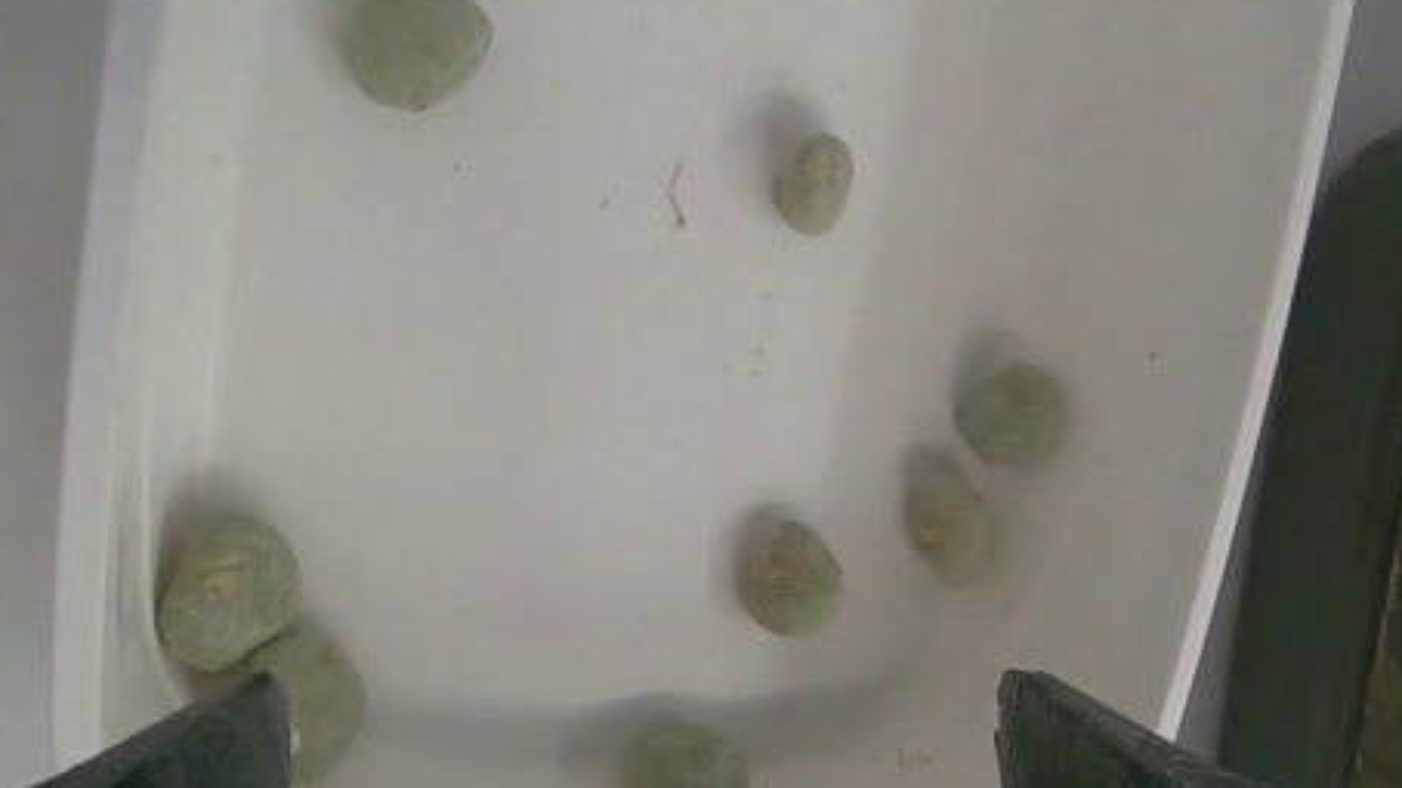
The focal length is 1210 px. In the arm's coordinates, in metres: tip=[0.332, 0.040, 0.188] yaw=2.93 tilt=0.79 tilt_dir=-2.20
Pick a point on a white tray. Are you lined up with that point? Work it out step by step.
White tray: at (507, 341)
Spot straight below the gripper: (391, 518)
Error right in the picture ≈ 0.031 m
Error up in the picture ≈ 0.045 m
Picture right, in the arm's axes = (cos(yaw), sin(yaw)) = (cos(2.93), sin(2.93)) = (-0.978, 0.210)
Picture up, in the arm's axes = (-sin(yaw), cos(yaw)) = (-0.210, -0.978)
Move = error right · picture right + error up · picture up = 0.031 · (-0.978, 0.210) + 0.045 · (-0.210, -0.978) = (-0.040, -0.037) m
Goal = tip + move = (0.332, 0.040) + (-0.040, -0.037) = (0.292, 0.003) m
Distance to move = √((-0.040)² + (-0.037)²) = 0.054 m
Lined up (within 0.02 m)? 0.054 ≥ 0.02, so no
